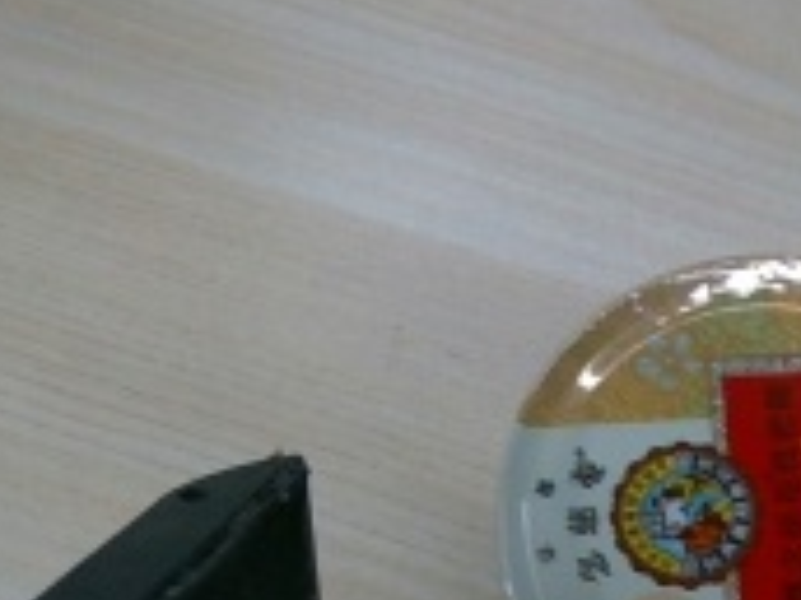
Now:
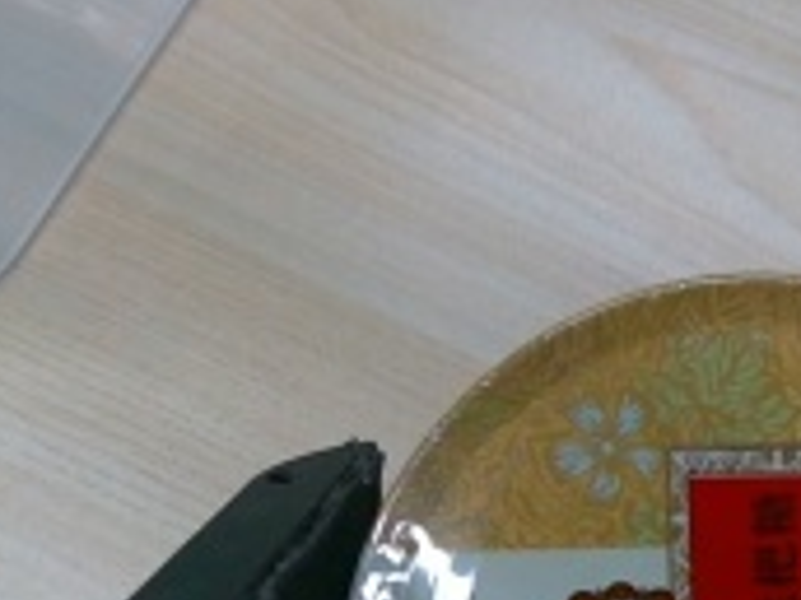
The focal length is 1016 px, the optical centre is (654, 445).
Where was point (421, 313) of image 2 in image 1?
[337, 192]
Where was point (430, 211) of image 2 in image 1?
[341, 93]
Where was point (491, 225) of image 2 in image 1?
[407, 99]
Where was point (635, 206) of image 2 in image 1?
[561, 63]
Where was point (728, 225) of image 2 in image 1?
[663, 70]
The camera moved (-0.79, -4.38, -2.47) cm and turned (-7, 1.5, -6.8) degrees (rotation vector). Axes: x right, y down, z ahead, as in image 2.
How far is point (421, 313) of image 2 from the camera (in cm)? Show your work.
In image 1: (337, 192)
Lens distortion: small
With the camera's turn undone = (337, 192) rotated by (7, -1.5, 6.8) degrees = (335, 13)
Shift in y = 13 - 313 = -300 px
Pixels from centre = 13 - 445 = -432 px
Depth = (focal length * move down - pixels from centre * move ahead) / shift = (1016 * (-4.38) - (-432) * (-2.47)) / (-300) = (-4450.08 - 1067.04) / (-300) = -5517.12 / (-300) = 18.4 cm
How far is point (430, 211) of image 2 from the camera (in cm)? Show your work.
In image 1: (341, 93)
Lens distortion: small
With the camera's turn undone = (341, 93) rotated by (7, -1.5, 6.8) degrees = (348, -96)
Shift in y = -96 - 211 = -307 px
Pixels from centre = -96 - 445 = -541 px
Depth = (focal length * move down - pixels from centre * move ahead) / shift = (1016 * (-4.38) - (-541) * (-2.47)) / (-307) = (-4450.08 - 1336.27) / (-307) = -5786.35 / (-307) = 18.8 cm
